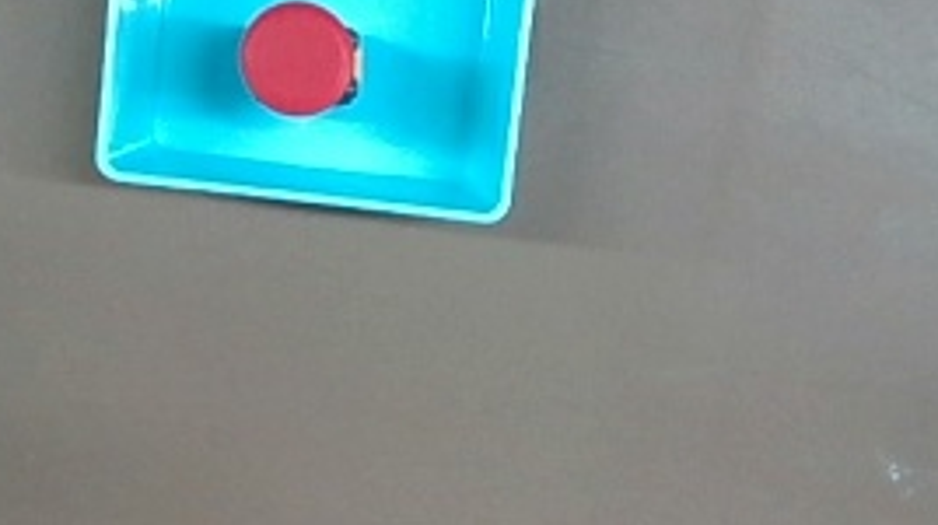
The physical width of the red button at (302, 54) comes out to 1.6 in.
